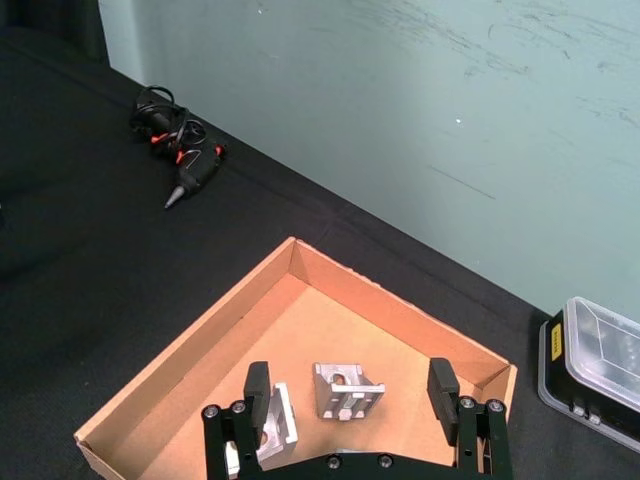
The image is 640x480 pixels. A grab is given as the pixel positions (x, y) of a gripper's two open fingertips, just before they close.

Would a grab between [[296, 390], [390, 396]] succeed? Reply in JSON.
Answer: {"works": true}

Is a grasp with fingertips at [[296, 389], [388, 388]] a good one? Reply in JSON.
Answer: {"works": true}

